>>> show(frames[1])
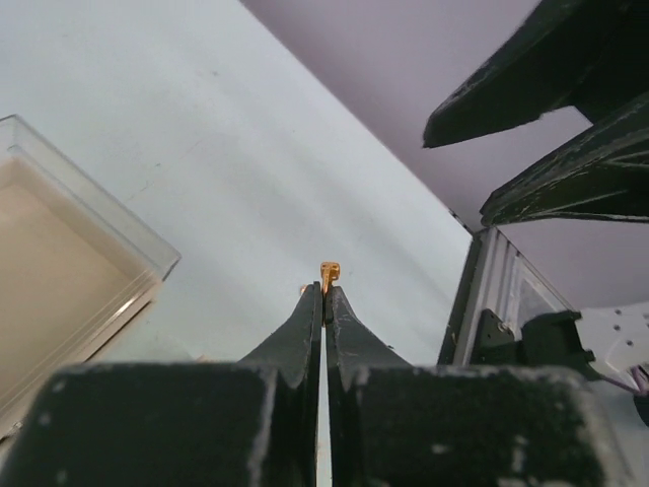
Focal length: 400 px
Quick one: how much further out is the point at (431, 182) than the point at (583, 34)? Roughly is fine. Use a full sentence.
The depth gap between the point at (583, 34) and the farther point at (431, 182) is 620 mm.
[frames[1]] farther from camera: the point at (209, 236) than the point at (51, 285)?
Yes.
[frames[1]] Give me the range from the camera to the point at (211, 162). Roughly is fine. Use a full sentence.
The z-distance from the camera to the point at (211, 162) is 448 mm.
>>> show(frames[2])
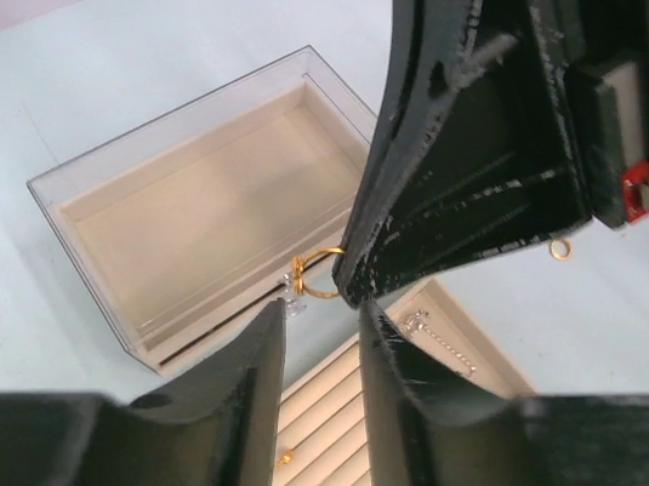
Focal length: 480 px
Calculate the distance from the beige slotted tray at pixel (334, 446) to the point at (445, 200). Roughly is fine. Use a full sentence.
The distance separating the beige slotted tray at pixel (334, 446) and the point at (445, 200) is roughly 261 mm.
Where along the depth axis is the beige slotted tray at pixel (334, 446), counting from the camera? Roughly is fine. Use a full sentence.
The range from the camera to the beige slotted tray at pixel (334, 446) is 345 mm.
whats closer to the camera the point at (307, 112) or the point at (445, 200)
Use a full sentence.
Of the point at (307, 112) and the point at (445, 200), the one in front from the camera's view is the point at (445, 200).
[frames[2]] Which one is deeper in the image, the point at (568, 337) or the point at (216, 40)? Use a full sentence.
Of the point at (216, 40) and the point at (568, 337), the one farther from the camera is the point at (216, 40).
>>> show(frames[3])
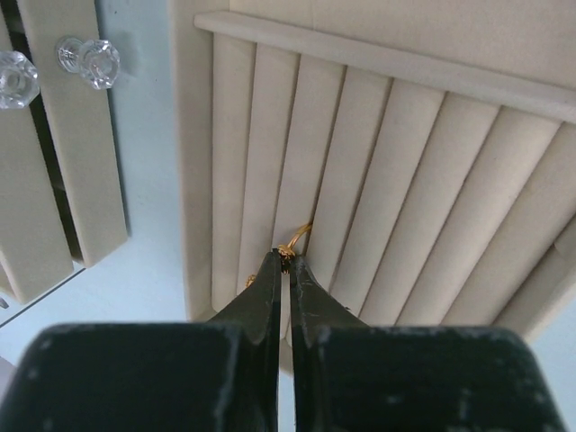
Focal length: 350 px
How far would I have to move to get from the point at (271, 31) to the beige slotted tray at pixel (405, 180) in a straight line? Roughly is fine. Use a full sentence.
Measured point to point, the point at (271, 31) and the beige slotted tray at pixel (405, 180) are 62 mm apart.
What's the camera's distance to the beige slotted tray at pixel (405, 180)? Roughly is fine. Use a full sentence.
The beige slotted tray at pixel (405, 180) has a depth from the camera of 114 mm.
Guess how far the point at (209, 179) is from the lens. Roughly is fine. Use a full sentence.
The depth at the point at (209, 179) is 149 mm.
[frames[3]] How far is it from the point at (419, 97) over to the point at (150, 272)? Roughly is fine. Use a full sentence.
The distance separating the point at (419, 97) and the point at (150, 272) is roughly 202 mm.
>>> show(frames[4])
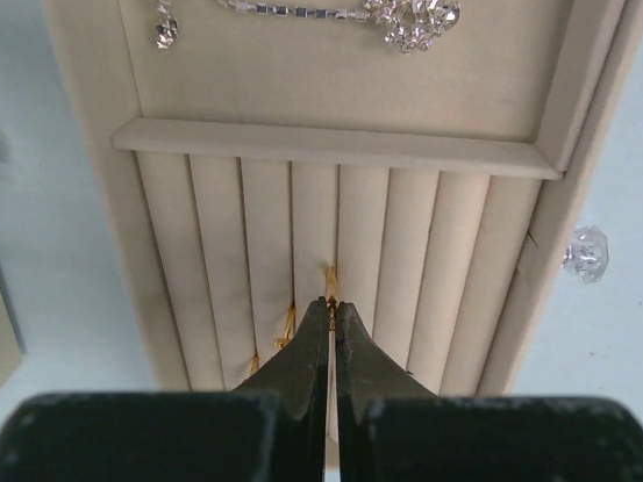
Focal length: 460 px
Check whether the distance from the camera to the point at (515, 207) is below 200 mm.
Yes.
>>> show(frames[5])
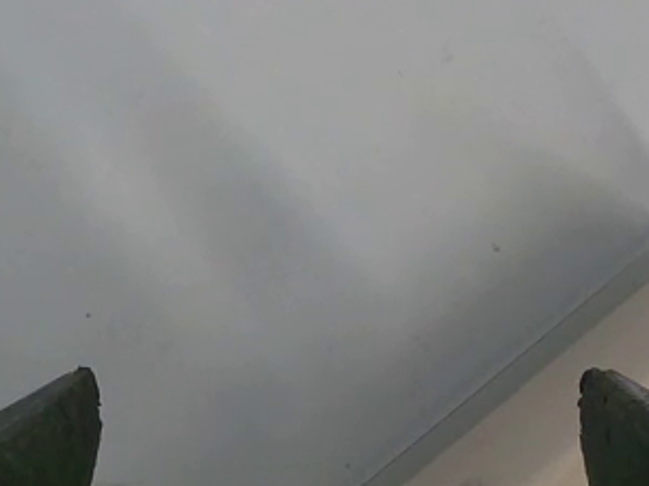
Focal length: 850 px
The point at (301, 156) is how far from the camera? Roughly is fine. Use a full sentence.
The camera sees the point at (301, 156) at a depth of 233 mm.
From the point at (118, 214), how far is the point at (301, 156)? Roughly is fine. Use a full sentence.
The point at (118, 214) and the point at (301, 156) are 52 mm apart.
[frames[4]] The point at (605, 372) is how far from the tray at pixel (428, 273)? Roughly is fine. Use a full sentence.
The distance separating the tray at pixel (428, 273) and the point at (605, 372) is roughly 103 mm.
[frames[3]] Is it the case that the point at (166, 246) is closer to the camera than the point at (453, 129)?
No.
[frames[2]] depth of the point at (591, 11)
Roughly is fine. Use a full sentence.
The range from the camera to the point at (591, 11) is 112 mm.
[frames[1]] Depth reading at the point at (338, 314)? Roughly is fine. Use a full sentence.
The distance from the camera to the point at (338, 314) comes out to 111 mm.
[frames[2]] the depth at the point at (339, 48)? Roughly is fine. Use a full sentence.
The point at (339, 48) lies at roughly 518 mm from the camera.
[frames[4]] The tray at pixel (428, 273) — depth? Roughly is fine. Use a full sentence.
The range from the camera to the tray at pixel (428, 273) is 154 mm.
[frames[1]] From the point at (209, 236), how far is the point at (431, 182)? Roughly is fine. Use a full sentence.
From the point at (209, 236) to the point at (431, 182) it is 488 mm.
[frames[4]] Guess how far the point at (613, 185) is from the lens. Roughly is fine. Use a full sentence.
In camera coordinates, the point at (613, 185) has a depth of 142 mm.
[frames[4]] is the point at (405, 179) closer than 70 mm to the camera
No.
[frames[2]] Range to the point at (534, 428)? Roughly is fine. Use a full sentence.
From the look of it, the point at (534, 428) is 33 mm from the camera.
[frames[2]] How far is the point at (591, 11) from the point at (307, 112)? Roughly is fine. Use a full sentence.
The Euclidean distance from the point at (591, 11) to the point at (307, 112) measures 328 mm.
